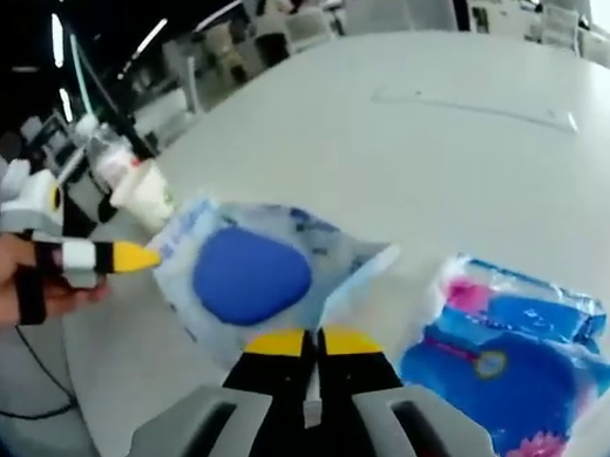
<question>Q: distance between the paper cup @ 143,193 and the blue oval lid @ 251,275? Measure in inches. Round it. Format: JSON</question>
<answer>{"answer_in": 5}</answer>
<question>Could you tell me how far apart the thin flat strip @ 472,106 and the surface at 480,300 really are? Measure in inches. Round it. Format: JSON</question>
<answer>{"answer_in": 10}</answer>
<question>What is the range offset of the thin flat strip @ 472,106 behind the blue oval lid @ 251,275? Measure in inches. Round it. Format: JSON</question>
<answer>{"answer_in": 2}</answer>
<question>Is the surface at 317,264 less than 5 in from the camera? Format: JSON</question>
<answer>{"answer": false}</answer>
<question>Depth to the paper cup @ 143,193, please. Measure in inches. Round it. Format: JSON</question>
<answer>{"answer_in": 8}</answer>
